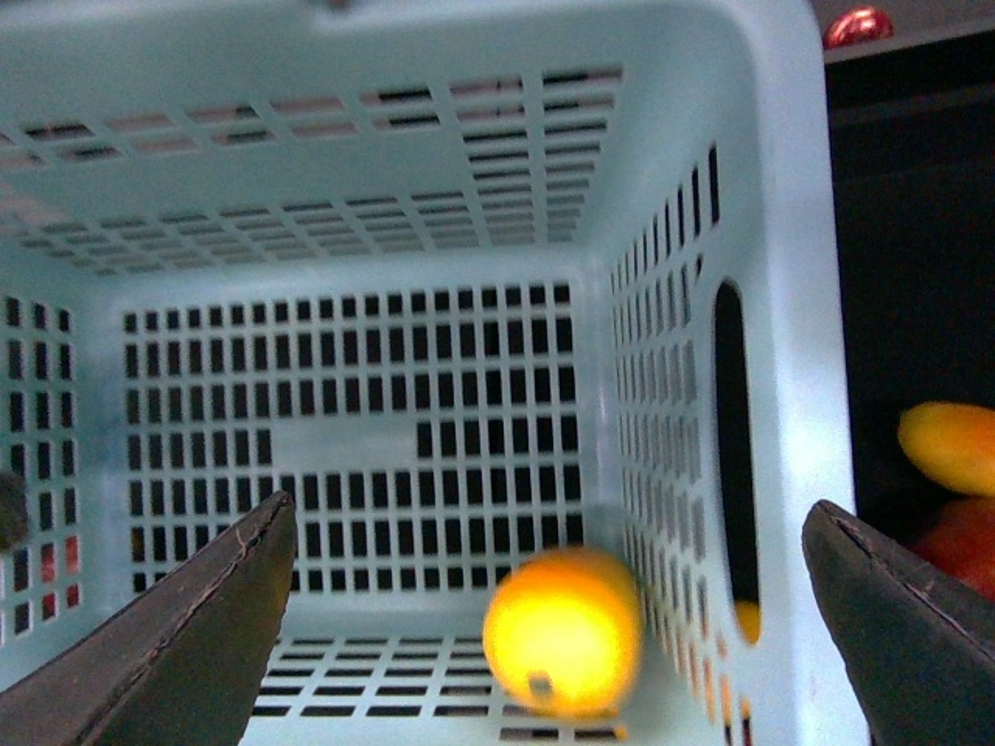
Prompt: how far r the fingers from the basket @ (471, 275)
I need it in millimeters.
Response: 276

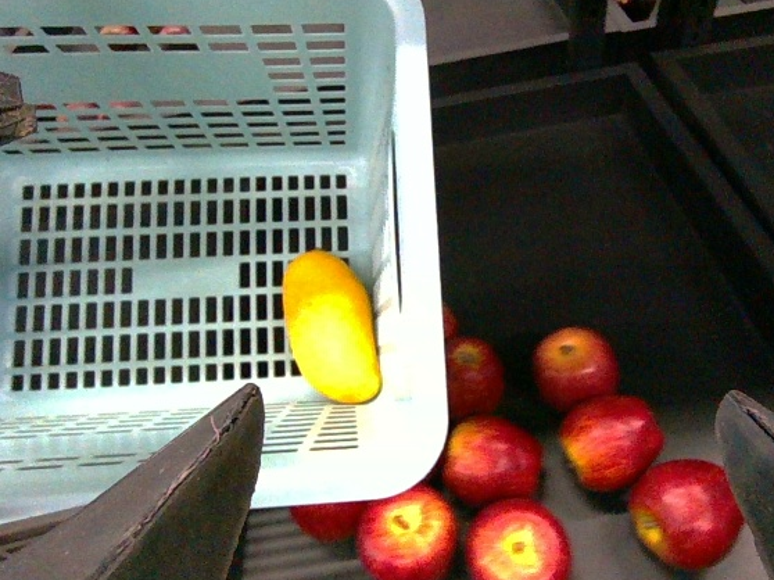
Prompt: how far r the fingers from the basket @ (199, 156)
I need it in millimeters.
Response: 430

